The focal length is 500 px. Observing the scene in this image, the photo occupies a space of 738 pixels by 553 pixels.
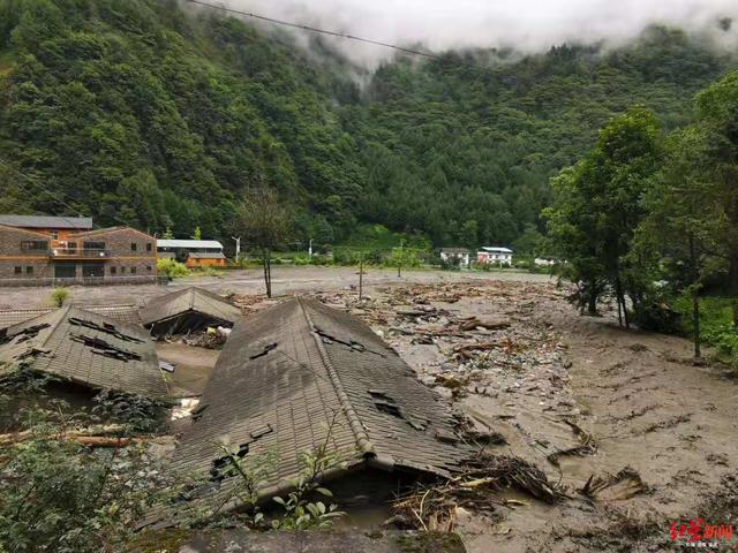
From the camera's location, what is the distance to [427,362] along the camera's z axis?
73.5 ft

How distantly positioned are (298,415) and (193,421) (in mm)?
3625

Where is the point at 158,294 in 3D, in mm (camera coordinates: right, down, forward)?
(-21536, 1829, 51031)

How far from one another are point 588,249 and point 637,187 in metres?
4.85

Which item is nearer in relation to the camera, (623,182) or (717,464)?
(717,464)

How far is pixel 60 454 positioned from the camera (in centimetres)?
434

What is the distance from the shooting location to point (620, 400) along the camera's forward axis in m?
17.2

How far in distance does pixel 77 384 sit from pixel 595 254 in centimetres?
2665

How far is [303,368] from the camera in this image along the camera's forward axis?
10836mm

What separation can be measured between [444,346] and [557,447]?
13.6 metres

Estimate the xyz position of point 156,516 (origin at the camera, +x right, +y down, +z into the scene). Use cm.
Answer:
(-227, 257, 533)

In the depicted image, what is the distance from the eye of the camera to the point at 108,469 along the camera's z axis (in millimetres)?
4074

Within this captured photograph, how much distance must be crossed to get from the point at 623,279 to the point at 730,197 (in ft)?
27.4

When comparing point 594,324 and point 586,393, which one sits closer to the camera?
point 586,393

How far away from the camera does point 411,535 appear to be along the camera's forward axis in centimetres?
276

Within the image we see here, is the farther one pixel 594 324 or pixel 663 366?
pixel 594 324

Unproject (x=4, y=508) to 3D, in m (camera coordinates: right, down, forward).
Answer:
(-2.75, 1.75, 3.76)

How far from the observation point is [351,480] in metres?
6.10

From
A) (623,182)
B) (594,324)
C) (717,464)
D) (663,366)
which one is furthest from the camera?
(594,324)

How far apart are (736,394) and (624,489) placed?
10079 millimetres

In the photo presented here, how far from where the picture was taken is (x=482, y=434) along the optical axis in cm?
1159

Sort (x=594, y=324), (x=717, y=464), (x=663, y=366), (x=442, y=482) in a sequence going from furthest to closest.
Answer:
(x=594, y=324) > (x=663, y=366) > (x=717, y=464) > (x=442, y=482)

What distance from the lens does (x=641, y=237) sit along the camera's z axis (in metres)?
22.1
